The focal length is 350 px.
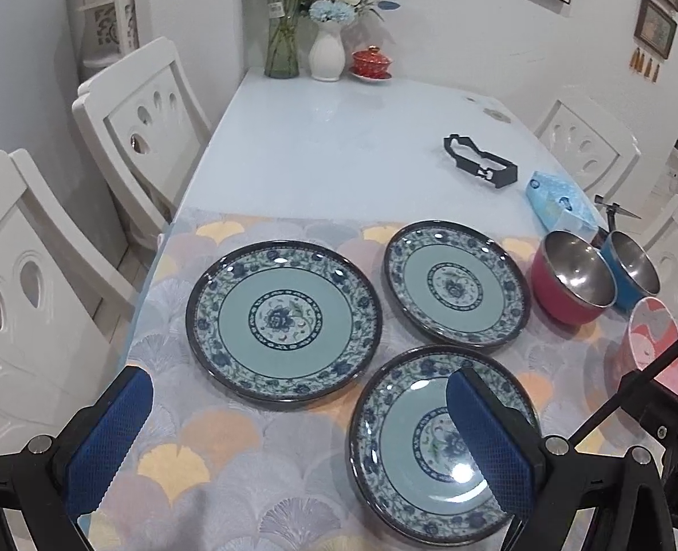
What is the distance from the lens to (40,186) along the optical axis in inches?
10.86

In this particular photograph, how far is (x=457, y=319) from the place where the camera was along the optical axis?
1.121ft

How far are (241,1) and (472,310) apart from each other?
83.2cm

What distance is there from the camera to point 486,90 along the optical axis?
93.7 cm

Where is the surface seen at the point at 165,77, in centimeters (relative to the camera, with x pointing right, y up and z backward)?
(-32.9, 39.0, -54.6)

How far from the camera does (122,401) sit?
8.1 centimetres

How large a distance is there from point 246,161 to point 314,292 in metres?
0.28

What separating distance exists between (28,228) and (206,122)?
0.54 metres

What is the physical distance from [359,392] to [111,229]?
125.9 centimetres

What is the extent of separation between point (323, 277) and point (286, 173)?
0.707ft

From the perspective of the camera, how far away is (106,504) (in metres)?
0.18

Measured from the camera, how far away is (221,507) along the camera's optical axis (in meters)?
0.20

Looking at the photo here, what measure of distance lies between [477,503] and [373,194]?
1.307 ft

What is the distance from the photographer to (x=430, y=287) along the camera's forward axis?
366 mm

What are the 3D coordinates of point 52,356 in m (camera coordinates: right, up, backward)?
(-0.308, -0.093, -0.283)

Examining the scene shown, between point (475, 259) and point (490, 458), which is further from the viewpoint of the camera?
point (475, 259)

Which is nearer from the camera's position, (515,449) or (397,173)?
(515,449)

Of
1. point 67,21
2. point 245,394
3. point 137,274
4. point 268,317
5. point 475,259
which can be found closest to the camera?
point 245,394

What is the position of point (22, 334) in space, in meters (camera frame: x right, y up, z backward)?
(-0.320, -0.064, -0.247)

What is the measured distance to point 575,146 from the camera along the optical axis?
73.0 cm

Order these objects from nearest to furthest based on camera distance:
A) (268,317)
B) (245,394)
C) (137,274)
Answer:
(245,394)
(268,317)
(137,274)

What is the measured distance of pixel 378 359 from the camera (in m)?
0.30

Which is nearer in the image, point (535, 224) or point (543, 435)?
point (543, 435)
